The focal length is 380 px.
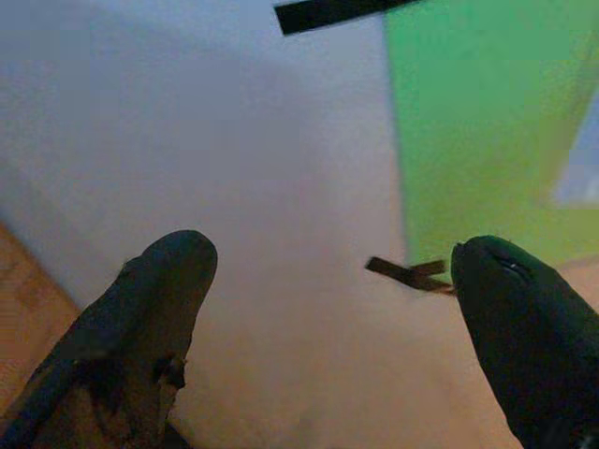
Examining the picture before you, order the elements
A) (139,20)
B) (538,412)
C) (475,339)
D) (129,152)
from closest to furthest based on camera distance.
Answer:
(538,412) → (475,339) → (139,20) → (129,152)

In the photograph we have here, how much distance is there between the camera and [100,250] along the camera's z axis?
308 millimetres

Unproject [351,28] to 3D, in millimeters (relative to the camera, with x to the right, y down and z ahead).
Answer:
(29, -117, 226)

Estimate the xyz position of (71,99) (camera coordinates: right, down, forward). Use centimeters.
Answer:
(-14.7, -7.9, 24.1)

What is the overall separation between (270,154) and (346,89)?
0.069 metres

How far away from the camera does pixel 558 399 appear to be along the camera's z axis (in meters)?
0.062

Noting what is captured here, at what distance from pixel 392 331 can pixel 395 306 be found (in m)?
0.038

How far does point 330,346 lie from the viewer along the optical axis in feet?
1.316

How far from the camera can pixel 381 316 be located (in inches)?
14.88

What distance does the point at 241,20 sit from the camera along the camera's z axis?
0.220 meters

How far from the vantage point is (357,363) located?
0.422 metres

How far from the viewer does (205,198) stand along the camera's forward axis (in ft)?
0.947

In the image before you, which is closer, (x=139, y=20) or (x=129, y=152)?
(x=139, y=20)

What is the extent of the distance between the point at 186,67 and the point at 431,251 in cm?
24.0

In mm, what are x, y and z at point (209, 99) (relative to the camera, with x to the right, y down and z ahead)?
(-61, -81, 246)

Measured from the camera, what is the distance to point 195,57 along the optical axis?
231 mm

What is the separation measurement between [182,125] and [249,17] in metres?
0.081

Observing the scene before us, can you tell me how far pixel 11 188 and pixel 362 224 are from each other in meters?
0.261

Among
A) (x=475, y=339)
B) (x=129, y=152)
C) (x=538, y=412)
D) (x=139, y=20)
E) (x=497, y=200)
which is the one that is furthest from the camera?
(x=497, y=200)

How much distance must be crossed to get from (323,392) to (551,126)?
359mm

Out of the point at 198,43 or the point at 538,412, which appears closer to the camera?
the point at 538,412

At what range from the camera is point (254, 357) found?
0.403 meters

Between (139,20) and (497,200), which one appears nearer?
(139,20)
